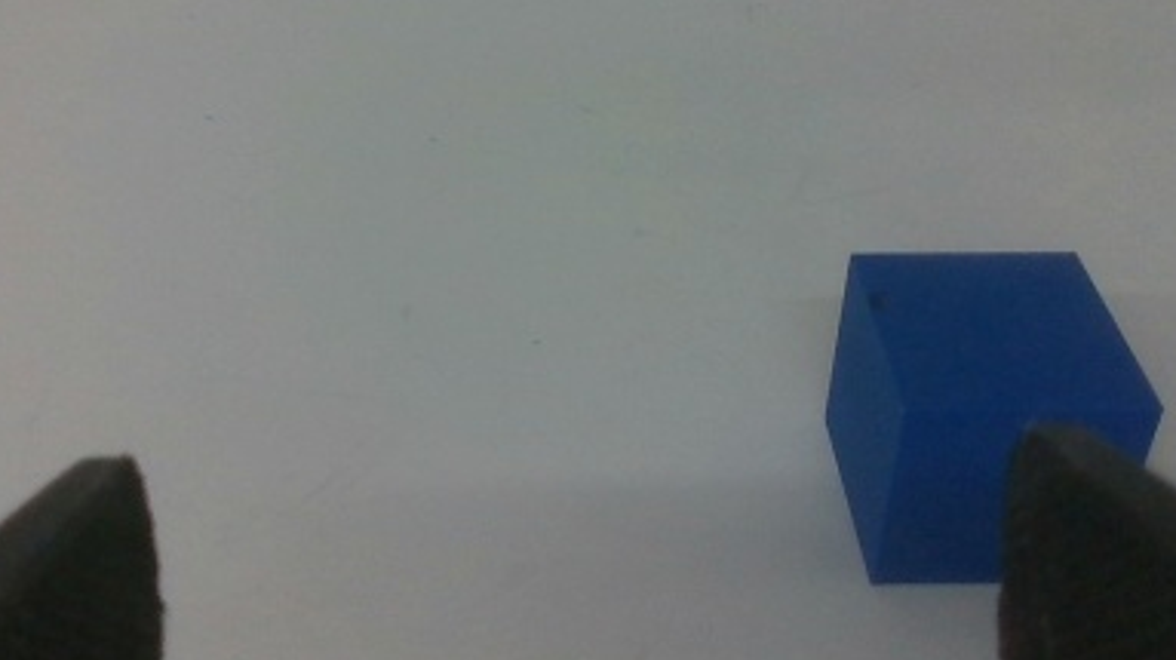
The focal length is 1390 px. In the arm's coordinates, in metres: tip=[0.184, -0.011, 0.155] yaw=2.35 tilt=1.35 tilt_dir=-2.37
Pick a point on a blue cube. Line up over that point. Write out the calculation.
Blue cube: pixel (984, 412)
Going straight down, the gripper lands: below the picture
Gap right in the picture ≈ 0.081 m
Gap up in the picture ≈ 0.115 m
Picture right, in the arm's axes = (cos(yaw), sin(yaw)) = (cos(2.35), sin(2.35)) = (-0.703, 0.711)
Picture up, in the arm's axes = (-sin(yaw), cos(yaw)) = (-0.711, -0.703)
Move = gap right × picture right + gap up × picture up = 0.081 × (-0.703, 0.711) + 0.115 × (-0.711, -0.703) = (-0.139, -0.023) m
Goal = tip + move = (0.184, -0.011) + (-0.139, -0.023) = (0.045, -0.034) m
Distance to move = √((-0.139)² + (-0.023)²) = 0.141 m
Lined up before the move (within 0.02 m)? 0.141 ≥ 0.02, so no
